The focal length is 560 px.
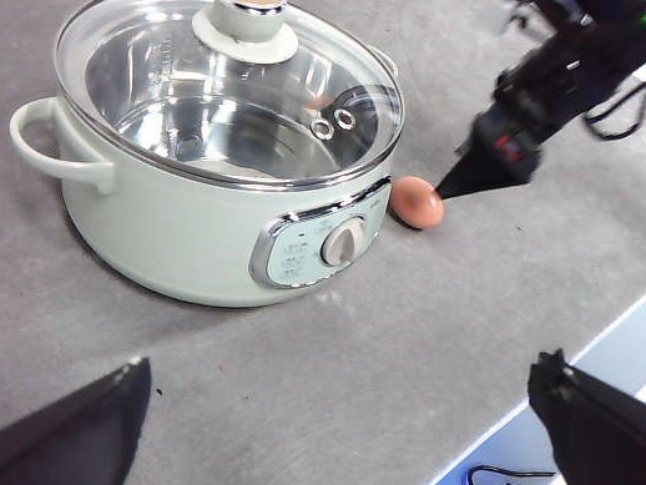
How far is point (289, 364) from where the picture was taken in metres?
0.416

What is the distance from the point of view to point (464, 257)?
0.540 metres

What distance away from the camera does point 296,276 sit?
0.391m

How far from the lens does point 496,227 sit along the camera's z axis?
22.94 inches

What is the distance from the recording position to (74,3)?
2.234 feet

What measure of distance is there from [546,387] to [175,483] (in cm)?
28.4

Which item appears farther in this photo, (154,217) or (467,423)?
(467,423)

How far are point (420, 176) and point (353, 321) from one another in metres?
0.221

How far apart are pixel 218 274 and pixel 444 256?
241 mm

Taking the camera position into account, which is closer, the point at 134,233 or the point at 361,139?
the point at 134,233

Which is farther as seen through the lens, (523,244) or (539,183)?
(539,183)

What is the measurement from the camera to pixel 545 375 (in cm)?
12.4

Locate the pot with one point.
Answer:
[203, 161]

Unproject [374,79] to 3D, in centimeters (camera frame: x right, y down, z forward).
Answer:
(4.1, -13.0, 45.5)

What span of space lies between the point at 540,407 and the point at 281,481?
0.269 metres

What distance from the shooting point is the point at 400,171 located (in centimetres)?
61.1

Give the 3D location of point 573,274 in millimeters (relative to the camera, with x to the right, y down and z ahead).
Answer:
(250, 32, 559)

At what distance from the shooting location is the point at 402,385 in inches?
16.78
